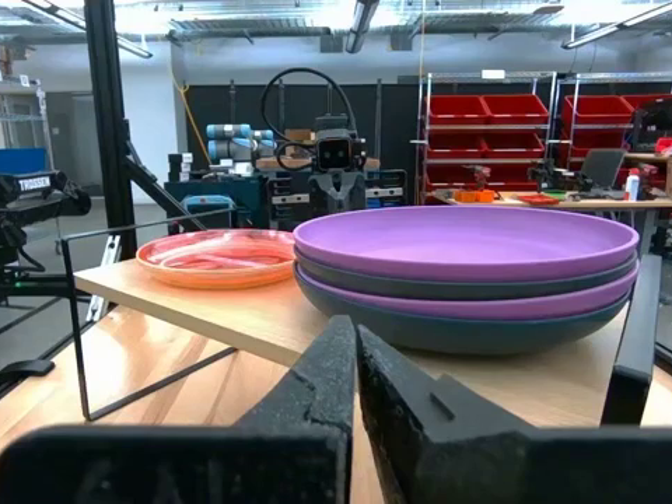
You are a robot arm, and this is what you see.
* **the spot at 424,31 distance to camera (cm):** 459
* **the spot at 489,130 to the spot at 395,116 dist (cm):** 76
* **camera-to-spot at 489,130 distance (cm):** 368
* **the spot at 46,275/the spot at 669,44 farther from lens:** spot at 669,44
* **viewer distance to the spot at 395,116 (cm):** 390
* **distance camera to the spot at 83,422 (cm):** 41
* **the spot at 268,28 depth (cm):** 449
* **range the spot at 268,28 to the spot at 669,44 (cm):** 401
